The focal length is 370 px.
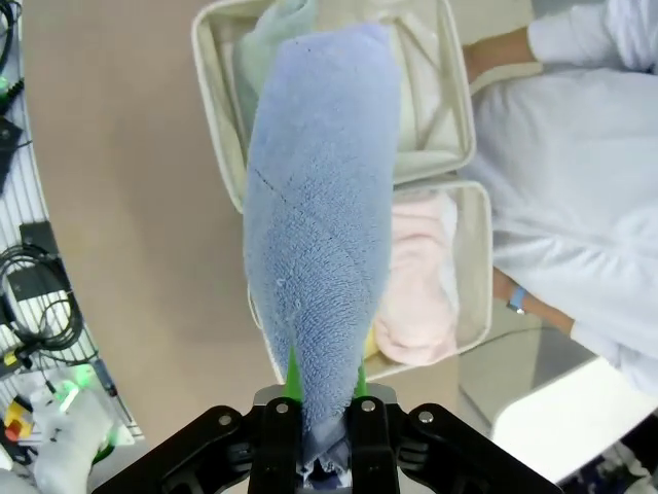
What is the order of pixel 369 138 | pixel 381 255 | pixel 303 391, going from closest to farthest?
pixel 303 391 → pixel 381 255 → pixel 369 138

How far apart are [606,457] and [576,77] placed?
381.3cm

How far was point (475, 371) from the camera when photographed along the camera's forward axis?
1884 millimetres

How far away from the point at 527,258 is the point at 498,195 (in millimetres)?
106

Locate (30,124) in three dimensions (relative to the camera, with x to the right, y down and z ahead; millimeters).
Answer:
(-419, -185, 377)

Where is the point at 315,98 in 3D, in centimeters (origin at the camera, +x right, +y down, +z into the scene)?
(-0.6, -7.4, 16.4)

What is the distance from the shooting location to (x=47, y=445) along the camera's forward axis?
1.617ft

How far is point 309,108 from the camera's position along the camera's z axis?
0.531 ft

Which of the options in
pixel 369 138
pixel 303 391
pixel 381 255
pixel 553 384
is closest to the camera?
pixel 303 391

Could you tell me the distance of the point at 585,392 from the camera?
0.85 metres

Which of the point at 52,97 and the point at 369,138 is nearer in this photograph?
the point at 369,138

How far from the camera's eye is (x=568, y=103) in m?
0.37

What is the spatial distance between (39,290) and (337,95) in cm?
71.7

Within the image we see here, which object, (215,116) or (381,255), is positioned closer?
(381,255)

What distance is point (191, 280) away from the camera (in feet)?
1.64

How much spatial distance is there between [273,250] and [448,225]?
1.246 feet

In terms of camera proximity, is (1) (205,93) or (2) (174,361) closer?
(1) (205,93)

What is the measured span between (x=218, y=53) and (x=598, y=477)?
4.08 meters

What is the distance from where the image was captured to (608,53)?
308 millimetres

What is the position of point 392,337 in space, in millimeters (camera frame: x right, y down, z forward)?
(78, 101, 450)

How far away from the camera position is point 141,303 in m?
0.49

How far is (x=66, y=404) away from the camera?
0.59 metres

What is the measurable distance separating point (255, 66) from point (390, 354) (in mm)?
369
